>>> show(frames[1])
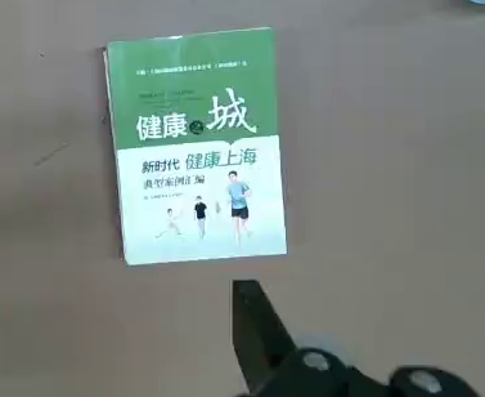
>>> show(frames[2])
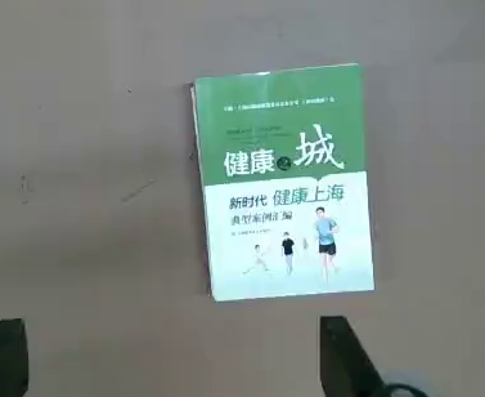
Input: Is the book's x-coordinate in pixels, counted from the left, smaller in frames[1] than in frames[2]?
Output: Yes
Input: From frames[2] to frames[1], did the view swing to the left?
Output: No
